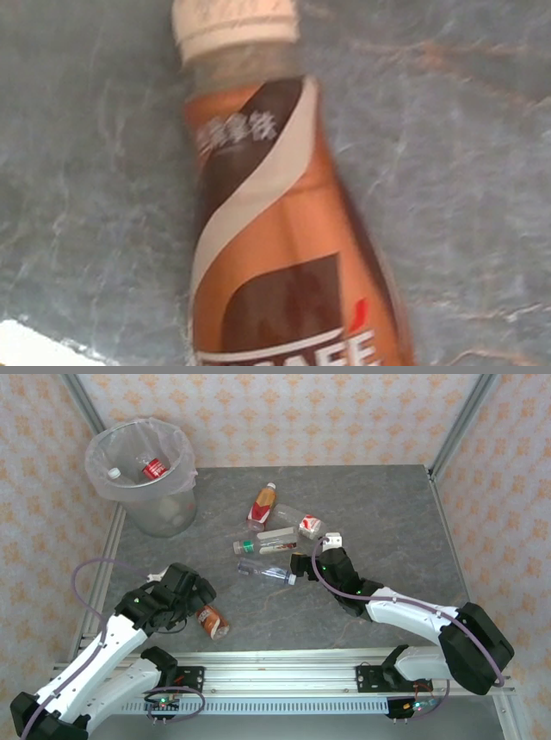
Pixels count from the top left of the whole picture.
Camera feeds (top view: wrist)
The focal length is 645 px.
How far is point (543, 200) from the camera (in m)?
0.228
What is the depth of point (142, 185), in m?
0.187
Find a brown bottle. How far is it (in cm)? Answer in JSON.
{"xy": [294, 306], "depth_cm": 15.0}
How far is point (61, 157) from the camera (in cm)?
17.9
